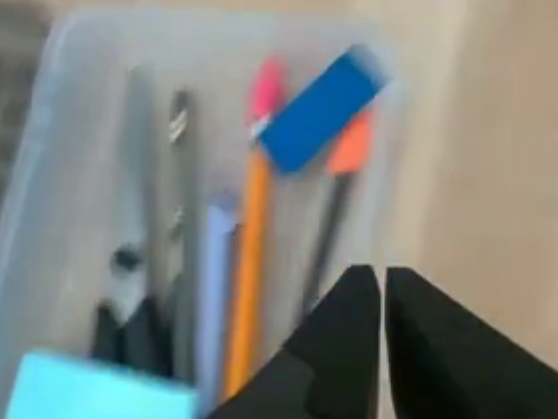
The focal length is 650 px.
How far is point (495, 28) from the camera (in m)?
0.248
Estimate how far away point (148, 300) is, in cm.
23.5
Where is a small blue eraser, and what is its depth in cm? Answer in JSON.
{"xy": [321, 110], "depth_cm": 23.3}
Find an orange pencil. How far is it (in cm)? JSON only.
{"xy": [268, 88], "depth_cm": 24.6}
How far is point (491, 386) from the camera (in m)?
0.066
